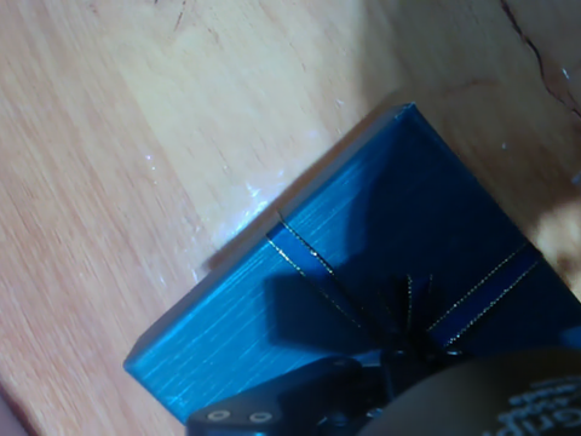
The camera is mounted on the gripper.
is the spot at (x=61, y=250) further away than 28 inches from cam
no
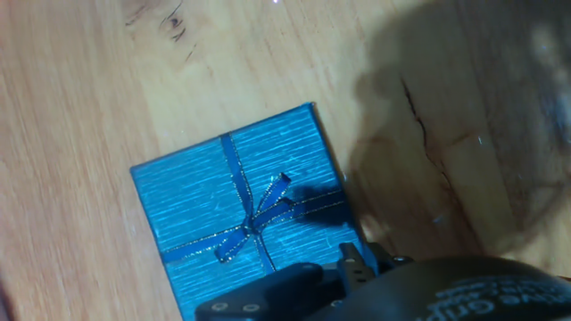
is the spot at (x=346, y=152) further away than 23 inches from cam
no
